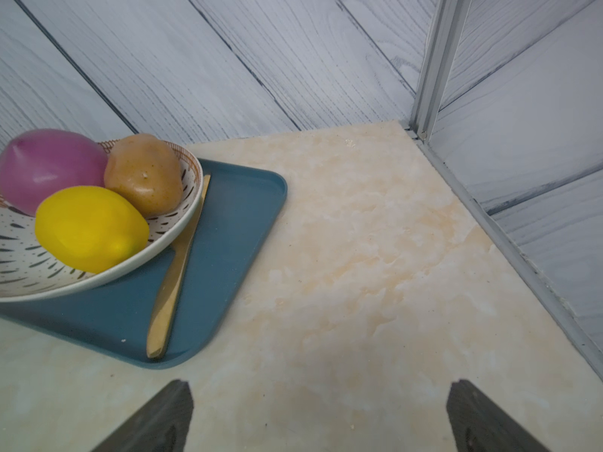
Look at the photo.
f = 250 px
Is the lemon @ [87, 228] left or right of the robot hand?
Pretty sure it's left.
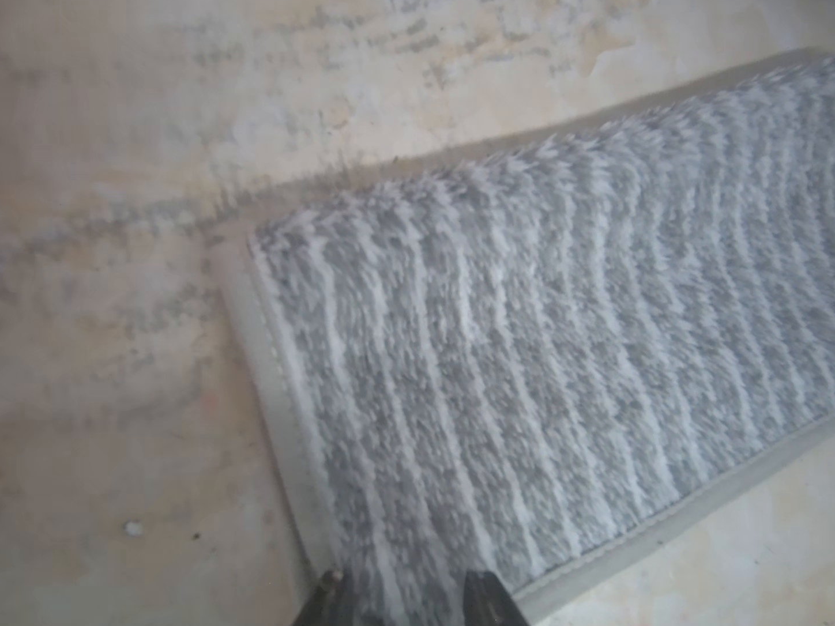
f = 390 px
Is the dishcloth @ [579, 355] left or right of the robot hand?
Pretty sure it's right.
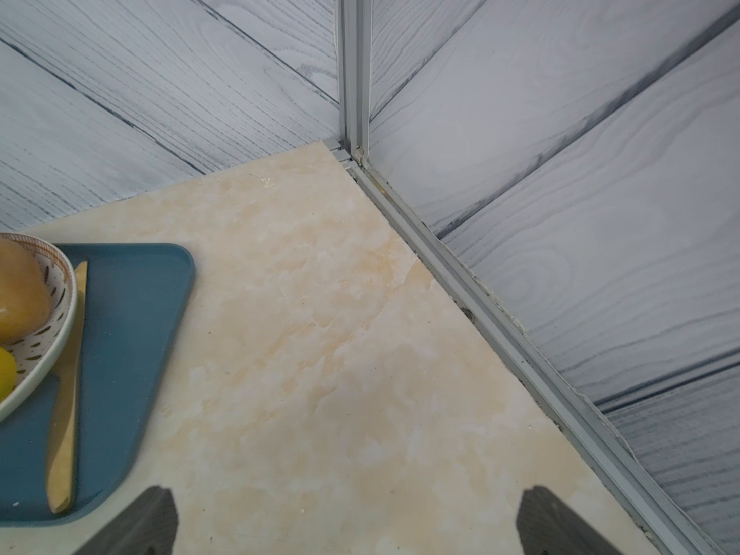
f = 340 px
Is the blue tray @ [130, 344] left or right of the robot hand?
Pretty sure it's left.
